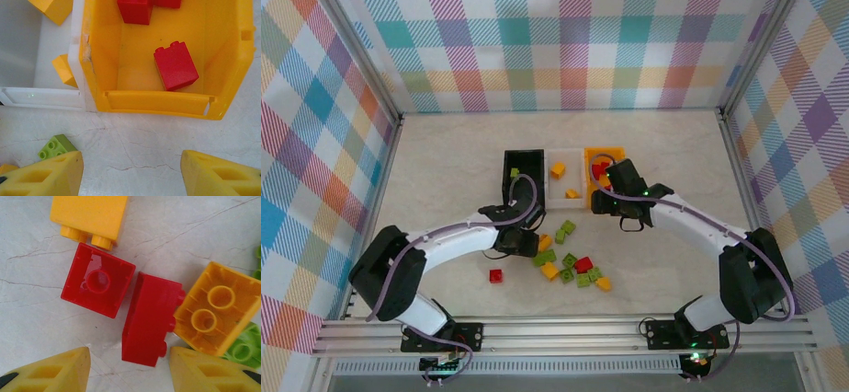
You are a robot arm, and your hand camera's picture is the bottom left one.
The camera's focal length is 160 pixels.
**How far away from the viewer does the upturned red brick @ 97,283 sit?
A. 0.13 m
B. 0.09 m**
B

**What width must the gripper clear to close on the upturned red brick @ 97,283?
A. 0.03 m
B. 0.01 m
C. 0.02 m
D. 0.05 m**
A

**Camera distance of the upturned orange brick @ 216,308?
A. 0.13 m
B. 0.09 m
C. 0.18 m**
B

